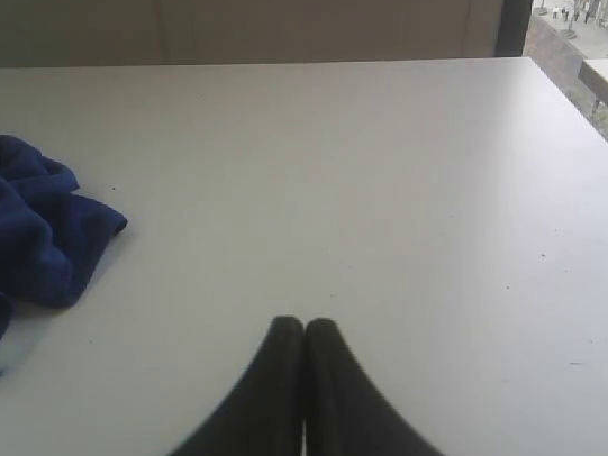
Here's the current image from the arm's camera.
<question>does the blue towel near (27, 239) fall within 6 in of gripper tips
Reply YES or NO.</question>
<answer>NO</answer>
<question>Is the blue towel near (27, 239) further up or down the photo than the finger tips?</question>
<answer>up</answer>
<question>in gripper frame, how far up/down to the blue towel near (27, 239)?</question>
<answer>2.8 in down</answer>
